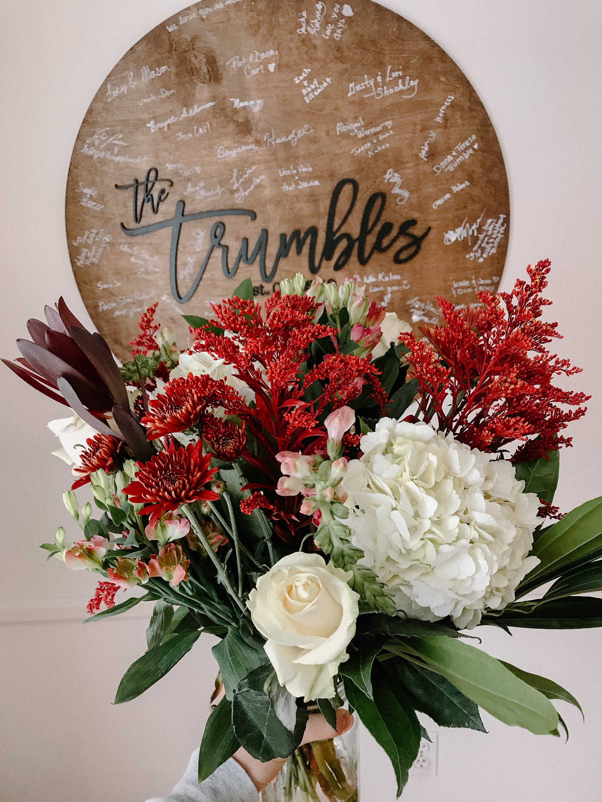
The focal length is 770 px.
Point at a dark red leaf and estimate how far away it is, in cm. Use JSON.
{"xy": [66, 372], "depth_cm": 51.4}
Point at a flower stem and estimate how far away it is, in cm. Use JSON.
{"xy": [234, 540], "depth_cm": 54.1}
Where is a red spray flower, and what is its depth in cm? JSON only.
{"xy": [496, 373], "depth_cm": 54.6}
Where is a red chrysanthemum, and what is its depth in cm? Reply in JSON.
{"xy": [189, 404], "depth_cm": 50.8}
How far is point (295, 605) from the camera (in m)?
0.50
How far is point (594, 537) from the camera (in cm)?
55.3
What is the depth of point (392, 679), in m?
0.56
